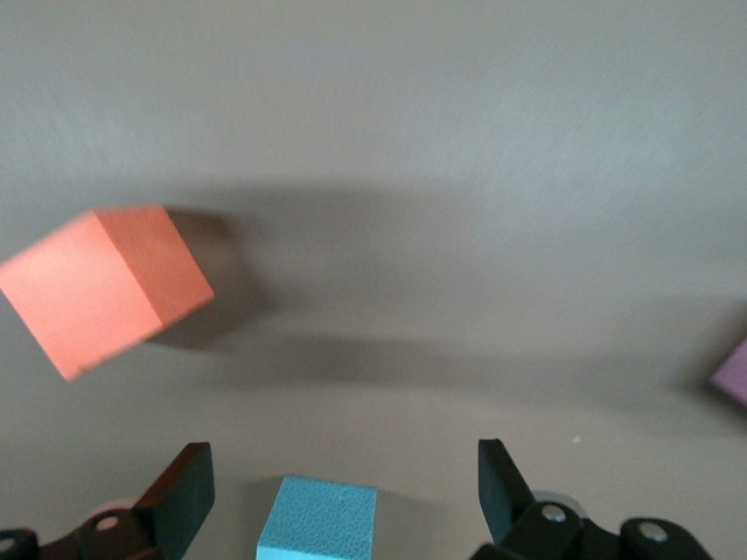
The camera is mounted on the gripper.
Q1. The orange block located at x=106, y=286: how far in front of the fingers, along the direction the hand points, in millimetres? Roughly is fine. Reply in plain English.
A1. The forward offset of the orange block located at x=106, y=286 from the gripper's fingertips along the gripper's axis is 52mm.

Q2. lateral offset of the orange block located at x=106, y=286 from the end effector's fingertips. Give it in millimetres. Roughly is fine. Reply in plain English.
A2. To line the gripper up with the orange block located at x=106, y=286, it needs to move 114mm left.

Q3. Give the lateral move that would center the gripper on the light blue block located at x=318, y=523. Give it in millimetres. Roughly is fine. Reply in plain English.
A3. To line the gripper up with the light blue block located at x=318, y=523, it needs to move 21mm left.

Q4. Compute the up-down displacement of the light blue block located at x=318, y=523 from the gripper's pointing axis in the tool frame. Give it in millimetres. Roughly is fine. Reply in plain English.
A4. In the gripper frame, the vertical correction needed to align with the light blue block located at x=318, y=523 is 85mm down.

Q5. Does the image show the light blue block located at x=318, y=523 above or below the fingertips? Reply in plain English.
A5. The light blue block located at x=318, y=523 appears below the fingertips in the image.

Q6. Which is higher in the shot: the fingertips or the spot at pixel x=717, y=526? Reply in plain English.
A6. In the shot, the fingertips appear higher than the spot at pixel x=717, y=526.

